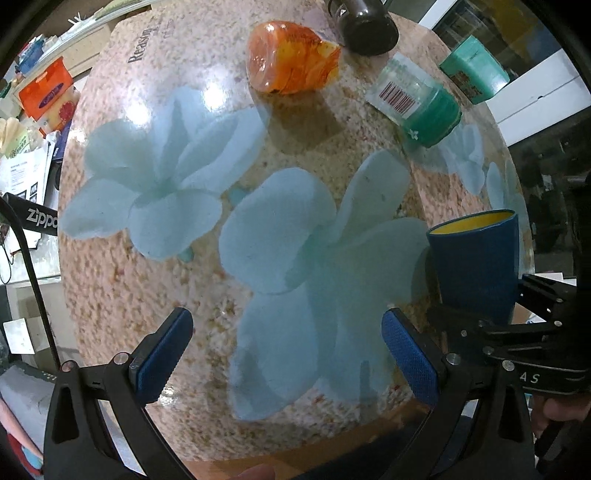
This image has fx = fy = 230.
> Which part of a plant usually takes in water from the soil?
The roots
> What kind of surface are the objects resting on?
They are on a rounded, speckled pinkish-beige tabletop decorated with large pale blue flowers.
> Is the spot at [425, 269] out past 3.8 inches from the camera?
Yes
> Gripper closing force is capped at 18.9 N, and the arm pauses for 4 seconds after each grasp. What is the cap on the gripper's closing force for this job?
The closing force is capped at 18.9 N.
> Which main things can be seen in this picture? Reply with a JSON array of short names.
["speckled table with flower design", "blue cup with yellow inside", "clear container with green lid", "orange container", "dark bottle", "teal box", "black gripper with blue pads", "orange packet"]
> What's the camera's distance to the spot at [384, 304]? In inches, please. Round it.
About 6 inches
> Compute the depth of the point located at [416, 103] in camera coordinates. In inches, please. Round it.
About 5 inches
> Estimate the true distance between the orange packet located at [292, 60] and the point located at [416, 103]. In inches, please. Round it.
About 4 inches
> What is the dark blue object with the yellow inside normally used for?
Holding drinks
